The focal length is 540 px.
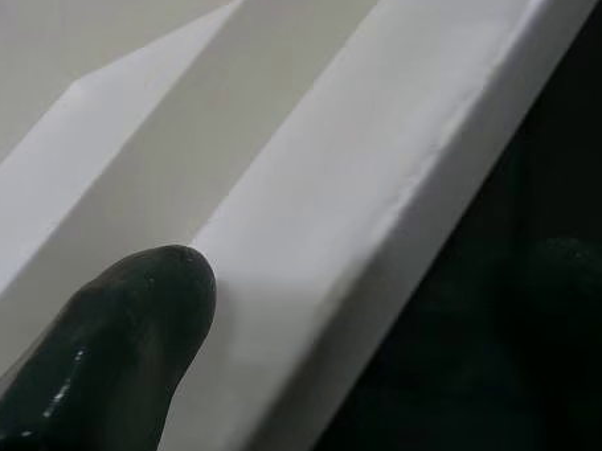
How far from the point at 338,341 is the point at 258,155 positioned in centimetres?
5.4

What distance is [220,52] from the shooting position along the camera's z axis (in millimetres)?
117

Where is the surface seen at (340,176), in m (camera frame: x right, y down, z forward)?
(0.008, -0.010, 0.107)

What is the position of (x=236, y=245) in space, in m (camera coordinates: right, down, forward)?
(-0.013, 0.004, 0.111)

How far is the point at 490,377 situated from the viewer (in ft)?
0.295

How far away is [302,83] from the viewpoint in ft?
0.421

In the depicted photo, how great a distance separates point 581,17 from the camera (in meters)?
0.109

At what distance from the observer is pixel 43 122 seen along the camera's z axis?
0.535 ft

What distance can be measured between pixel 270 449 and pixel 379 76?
81 millimetres

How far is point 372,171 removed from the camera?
10.2 cm

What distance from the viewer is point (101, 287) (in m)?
0.073

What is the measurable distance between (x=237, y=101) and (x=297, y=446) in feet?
0.243

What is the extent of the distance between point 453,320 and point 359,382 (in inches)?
0.81

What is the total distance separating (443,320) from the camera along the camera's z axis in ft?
0.313

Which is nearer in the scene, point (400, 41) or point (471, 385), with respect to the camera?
point (471, 385)

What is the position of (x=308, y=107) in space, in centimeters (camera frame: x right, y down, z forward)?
(0.2, -2.8, 12.6)

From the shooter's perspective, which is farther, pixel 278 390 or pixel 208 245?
pixel 208 245

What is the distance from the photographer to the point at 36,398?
58mm

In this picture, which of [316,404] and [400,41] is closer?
[316,404]

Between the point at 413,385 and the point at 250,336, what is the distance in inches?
1.17

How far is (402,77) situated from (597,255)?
0.058 m
